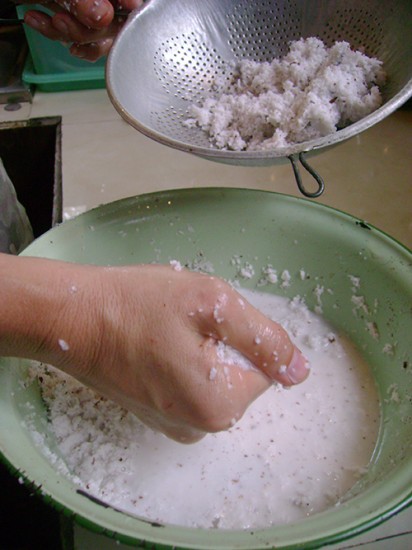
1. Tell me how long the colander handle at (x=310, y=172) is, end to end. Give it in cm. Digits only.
3.1
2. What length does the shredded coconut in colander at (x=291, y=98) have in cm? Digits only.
14.2
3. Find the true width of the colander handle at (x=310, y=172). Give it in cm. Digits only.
1.5
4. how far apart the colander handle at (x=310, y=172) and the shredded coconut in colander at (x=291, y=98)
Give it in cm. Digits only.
6.5
